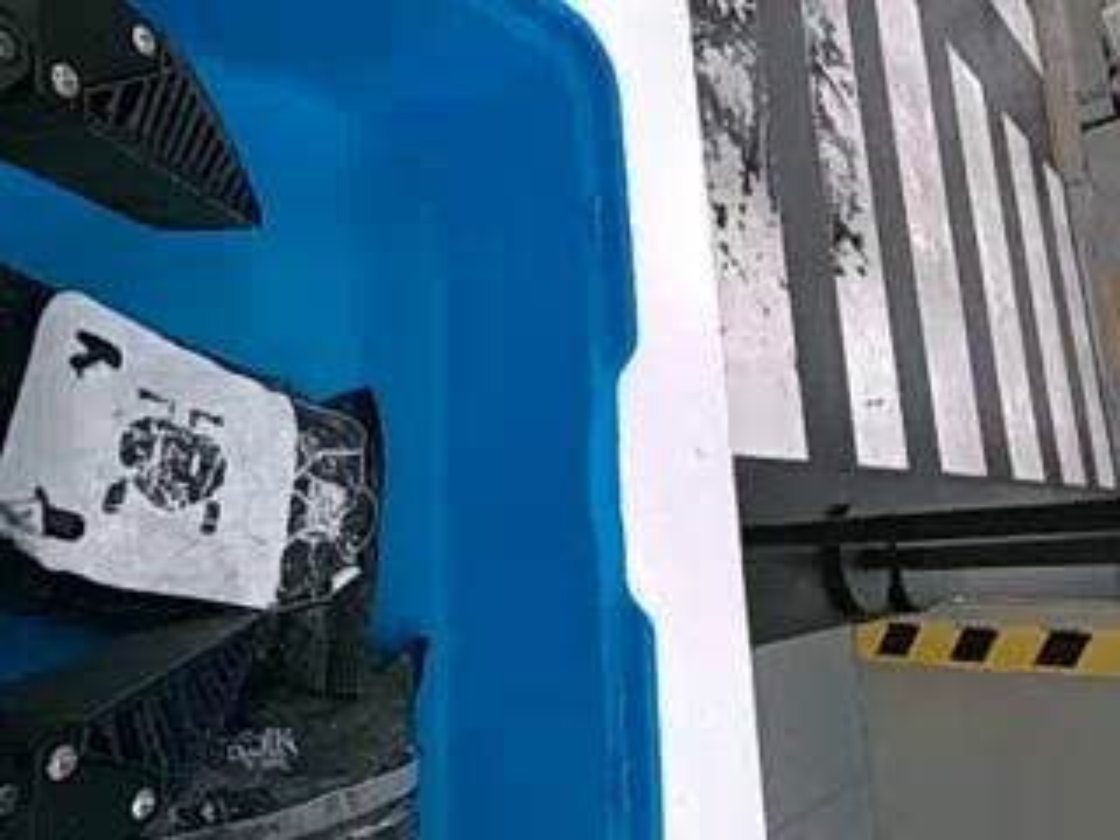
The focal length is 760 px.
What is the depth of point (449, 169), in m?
0.288
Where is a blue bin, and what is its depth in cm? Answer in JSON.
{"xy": [428, 281], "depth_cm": 28.5}
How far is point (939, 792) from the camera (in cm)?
188.7
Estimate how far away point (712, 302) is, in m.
0.441
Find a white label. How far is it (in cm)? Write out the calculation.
Position in the image: (138, 498)
Opposite edges: (12, 416), (288, 495)
Size in the image = sqrt((288 - 12)^2 + (495 - 416)^2) = 287 px
True size: about 6.1 cm
Depth = focal length * true size / size in the image = 760 * 6.1 / 287 = 16.2 cm
